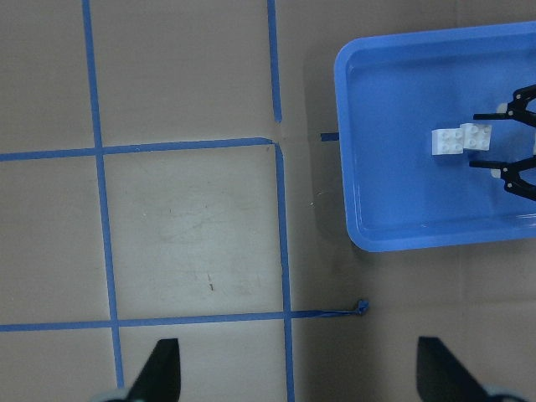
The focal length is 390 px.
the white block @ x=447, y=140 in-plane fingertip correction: 0.21 m right / 0.10 m up
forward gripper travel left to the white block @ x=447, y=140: 0.34 m
